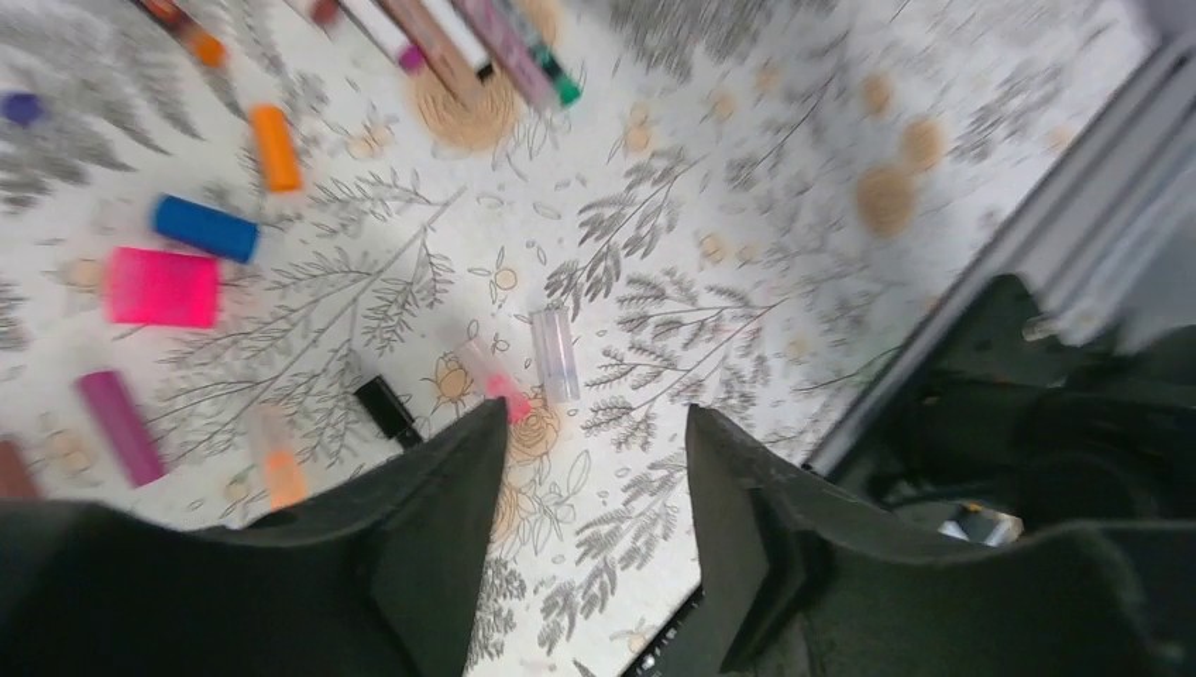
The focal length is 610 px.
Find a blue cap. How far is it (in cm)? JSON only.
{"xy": [188, 222], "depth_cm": 21.2}
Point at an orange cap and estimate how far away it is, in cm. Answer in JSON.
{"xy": [267, 119], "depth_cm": 22.2}
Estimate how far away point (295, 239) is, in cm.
23.4
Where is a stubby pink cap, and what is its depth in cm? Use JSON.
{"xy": [164, 282], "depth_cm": 21.0}
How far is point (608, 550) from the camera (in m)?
0.277
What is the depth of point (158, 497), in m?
0.222
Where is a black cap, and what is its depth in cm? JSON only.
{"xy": [388, 412], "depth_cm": 23.6}
